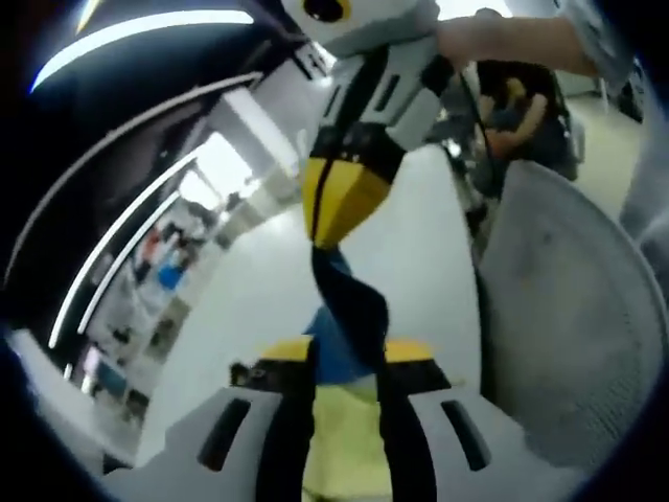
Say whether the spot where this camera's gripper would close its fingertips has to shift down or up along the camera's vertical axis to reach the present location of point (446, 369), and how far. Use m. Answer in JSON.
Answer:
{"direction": "down", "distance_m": 0.088}

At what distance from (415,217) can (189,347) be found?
871 millimetres

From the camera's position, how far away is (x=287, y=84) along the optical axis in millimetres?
4013

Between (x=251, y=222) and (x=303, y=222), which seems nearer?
(x=303, y=222)

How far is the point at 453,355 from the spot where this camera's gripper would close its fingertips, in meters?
0.171

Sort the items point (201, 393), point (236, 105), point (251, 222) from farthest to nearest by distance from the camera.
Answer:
point (236, 105) > point (251, 222) > point (201, 393)

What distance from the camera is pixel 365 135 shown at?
95mm

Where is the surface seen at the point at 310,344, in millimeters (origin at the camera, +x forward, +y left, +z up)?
(99, 15, -48)

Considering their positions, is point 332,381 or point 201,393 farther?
point 201,393

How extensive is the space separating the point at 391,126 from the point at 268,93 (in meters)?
5.752

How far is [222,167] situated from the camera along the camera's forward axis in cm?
456.9

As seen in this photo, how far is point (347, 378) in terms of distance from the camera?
0.823 ft

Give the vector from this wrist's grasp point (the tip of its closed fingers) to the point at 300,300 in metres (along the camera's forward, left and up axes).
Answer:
(0.331, 0.087, -0.066)

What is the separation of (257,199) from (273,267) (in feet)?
8.794

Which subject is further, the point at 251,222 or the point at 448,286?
the point at 251,222

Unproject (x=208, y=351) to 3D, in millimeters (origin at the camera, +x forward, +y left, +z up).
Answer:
(529, 408, -322)

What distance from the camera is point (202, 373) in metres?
0.468

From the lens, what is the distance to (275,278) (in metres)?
0.591

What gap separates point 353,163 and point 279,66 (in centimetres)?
559.3

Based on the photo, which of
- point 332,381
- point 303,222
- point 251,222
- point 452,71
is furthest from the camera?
point 251,222

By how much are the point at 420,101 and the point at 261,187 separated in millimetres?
3459

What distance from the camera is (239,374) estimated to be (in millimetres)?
362

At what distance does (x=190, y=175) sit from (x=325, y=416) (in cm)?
647.4

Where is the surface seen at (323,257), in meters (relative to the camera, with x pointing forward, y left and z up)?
(0.126, 0.011, -0.007)

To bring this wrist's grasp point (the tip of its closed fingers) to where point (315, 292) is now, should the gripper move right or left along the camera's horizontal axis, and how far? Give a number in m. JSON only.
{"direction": "left", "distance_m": 0.054}

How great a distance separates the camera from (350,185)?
97 mm

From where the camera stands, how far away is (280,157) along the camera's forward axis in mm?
4189
